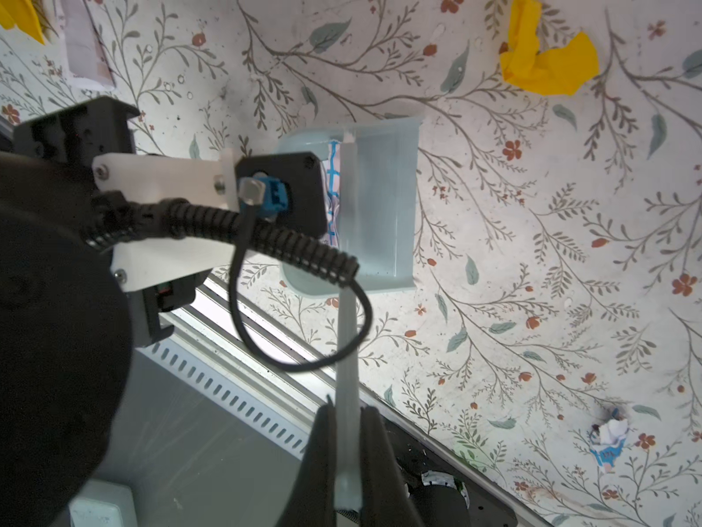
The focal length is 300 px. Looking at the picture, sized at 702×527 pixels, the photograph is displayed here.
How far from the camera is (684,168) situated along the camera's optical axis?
0.213 metres

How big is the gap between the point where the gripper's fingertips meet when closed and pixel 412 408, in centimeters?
24.9

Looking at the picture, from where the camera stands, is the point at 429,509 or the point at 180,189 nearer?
the point at 180,189

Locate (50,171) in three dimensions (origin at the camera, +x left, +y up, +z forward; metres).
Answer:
(0.118, 0.034, 0.114)

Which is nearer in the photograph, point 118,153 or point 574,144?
point 118,153

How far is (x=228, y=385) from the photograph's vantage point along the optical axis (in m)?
0.329

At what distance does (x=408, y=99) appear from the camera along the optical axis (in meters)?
0.215

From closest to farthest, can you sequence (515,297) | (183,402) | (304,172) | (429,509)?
(304,172)
(515,297)
(429,509)
(183,402)

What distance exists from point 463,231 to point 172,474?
1.524 feet

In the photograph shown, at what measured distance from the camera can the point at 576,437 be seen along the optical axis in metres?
0.307

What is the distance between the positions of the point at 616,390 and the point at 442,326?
175 mm

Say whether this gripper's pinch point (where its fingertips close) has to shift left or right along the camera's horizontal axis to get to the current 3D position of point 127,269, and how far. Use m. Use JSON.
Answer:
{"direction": "left", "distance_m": 0.092}

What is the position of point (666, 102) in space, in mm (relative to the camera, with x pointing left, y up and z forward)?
(-216, 104, 200)

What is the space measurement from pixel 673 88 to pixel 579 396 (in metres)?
0.249

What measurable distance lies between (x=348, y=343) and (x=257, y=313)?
216mm

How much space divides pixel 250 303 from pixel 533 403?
11.70 inches

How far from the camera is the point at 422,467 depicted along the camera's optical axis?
33.9cm

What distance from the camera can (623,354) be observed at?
26.9cm

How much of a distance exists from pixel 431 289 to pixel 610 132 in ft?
0.548

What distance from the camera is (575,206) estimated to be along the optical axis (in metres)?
0.229

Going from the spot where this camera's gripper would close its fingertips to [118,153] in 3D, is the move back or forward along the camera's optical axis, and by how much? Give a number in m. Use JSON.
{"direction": "forward", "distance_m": 0.029}

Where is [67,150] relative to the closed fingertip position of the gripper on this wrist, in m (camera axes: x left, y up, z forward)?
(0.125, 0.095, 0.034)

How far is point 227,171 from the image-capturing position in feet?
0.357

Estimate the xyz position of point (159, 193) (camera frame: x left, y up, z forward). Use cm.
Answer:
(7.6, 2.6, 11.6)

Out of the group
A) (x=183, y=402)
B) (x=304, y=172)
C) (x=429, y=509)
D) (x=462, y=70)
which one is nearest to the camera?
(x=304, y=172)

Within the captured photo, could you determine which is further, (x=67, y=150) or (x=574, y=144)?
(x=574, y=144)

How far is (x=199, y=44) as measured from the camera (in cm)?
21.6
